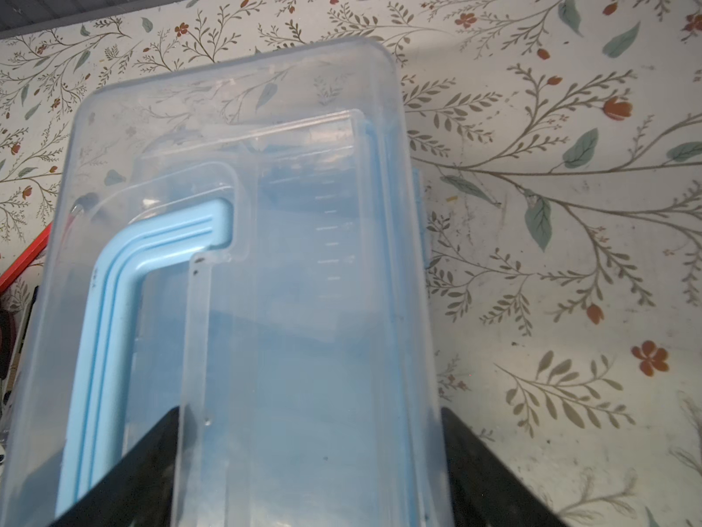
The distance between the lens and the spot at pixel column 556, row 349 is 195mm.
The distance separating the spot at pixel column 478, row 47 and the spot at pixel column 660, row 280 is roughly 193mm.
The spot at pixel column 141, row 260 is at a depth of 95mm.
